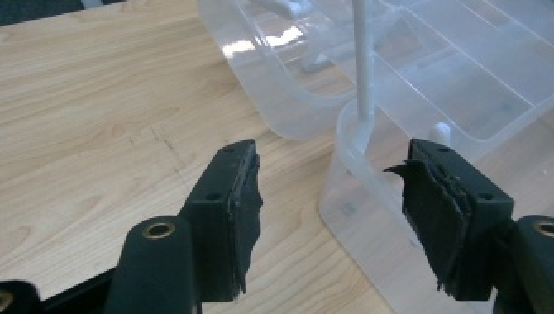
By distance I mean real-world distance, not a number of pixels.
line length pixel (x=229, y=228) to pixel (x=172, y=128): 27.7 cm.
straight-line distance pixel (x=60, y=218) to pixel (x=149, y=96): 13.9 cm.
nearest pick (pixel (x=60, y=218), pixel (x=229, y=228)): Pixel (x=229, y=228).
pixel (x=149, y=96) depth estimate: 36.1 cm.
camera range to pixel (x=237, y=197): 8.4 cm.
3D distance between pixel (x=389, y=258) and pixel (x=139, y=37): 34.9 cm.
